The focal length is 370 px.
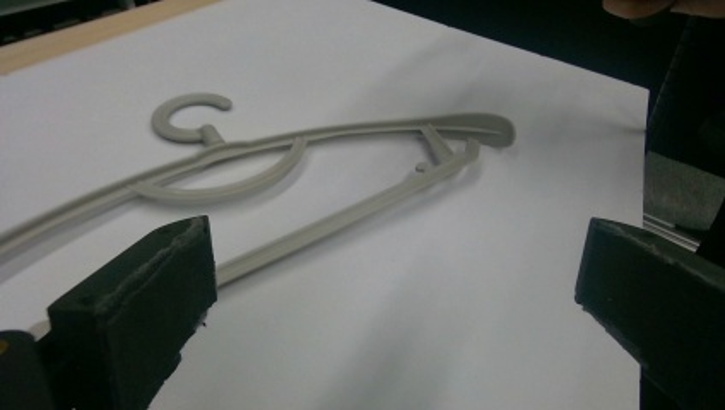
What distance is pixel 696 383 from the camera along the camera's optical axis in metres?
0.065

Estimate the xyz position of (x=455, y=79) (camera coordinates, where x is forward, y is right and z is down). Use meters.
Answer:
(0.392, 0.098, -0.133)

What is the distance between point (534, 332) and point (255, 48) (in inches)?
14.45

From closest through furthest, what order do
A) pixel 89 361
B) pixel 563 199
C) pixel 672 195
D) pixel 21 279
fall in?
pixel 89 361
pixel 21 279
pixel 563 199
pixel 672 195

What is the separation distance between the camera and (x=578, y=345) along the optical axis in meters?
0.207

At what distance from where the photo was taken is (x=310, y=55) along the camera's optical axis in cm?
39.4

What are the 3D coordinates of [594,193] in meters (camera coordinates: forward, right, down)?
(0.295, 0.185, -0.009)

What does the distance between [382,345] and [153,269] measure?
0.151m

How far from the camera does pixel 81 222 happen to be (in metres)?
0.224

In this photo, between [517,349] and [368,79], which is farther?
[368,79]

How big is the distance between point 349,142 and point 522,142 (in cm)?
15.5

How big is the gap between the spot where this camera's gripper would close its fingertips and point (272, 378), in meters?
0.113

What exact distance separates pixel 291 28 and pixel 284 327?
362 millimetres

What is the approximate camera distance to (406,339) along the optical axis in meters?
0.199

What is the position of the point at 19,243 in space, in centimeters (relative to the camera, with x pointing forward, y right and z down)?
(21.0, -19.6, 2.2)

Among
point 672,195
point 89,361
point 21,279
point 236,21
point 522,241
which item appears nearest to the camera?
point 89,361

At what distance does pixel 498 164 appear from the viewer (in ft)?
1.005

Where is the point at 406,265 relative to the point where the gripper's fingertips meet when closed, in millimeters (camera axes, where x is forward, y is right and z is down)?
(117, 17, 30)

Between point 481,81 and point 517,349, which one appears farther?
point 481,81

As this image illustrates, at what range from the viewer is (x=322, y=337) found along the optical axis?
194 millimetres

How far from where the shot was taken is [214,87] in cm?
33.5

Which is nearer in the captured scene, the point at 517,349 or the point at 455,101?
the point at 517,349

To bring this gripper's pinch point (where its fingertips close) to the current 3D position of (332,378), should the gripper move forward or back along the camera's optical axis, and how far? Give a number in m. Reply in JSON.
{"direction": "forward", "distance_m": 0.067}

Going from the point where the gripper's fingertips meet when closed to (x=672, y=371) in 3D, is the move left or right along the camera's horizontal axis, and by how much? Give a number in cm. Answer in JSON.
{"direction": "right", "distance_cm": 4.8}

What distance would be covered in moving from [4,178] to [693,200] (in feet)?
4.704

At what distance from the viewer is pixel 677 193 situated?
106.8 cm

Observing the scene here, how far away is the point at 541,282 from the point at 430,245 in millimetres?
73
